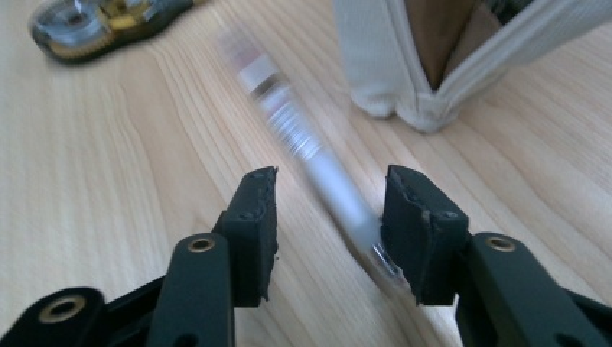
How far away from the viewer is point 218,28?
0.180m

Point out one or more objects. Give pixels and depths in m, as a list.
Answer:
- pen (289, 122): 0.139 m
- case (376, 60): 0.104 m

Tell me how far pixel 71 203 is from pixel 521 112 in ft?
0.627

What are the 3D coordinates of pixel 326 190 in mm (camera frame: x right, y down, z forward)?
(8, 6, 118)

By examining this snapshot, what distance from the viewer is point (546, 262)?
9.8cm

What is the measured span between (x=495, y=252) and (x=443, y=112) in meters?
0.061

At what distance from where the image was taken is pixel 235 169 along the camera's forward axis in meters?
0.130

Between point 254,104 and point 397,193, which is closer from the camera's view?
point 397,193

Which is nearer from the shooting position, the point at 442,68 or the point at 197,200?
the point at 442,68

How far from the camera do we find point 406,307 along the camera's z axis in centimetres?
9.7

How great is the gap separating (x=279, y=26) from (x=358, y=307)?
14.8cm

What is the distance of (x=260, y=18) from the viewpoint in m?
0.180

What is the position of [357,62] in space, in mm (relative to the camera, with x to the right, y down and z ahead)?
(18, -39, 111)

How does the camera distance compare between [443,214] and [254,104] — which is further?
[254,104]

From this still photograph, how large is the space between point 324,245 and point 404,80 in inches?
2.45

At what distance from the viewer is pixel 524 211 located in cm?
10.7

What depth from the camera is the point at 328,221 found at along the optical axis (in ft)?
0.373

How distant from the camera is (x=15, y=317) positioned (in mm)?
110
